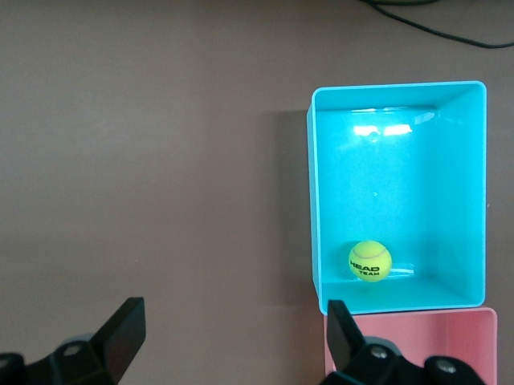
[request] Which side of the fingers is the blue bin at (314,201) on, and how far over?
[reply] That's 9.5cm right.
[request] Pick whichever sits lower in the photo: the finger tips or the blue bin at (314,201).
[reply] The finger tips are lower in the photo.
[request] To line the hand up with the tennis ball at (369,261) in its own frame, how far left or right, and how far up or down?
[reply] Shift 18.6cm right and 8.3cm down.
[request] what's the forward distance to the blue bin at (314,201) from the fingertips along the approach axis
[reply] The blue bin at (314,201) is 29.6cm ahead.
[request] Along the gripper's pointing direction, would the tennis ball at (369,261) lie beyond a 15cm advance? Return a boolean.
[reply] True
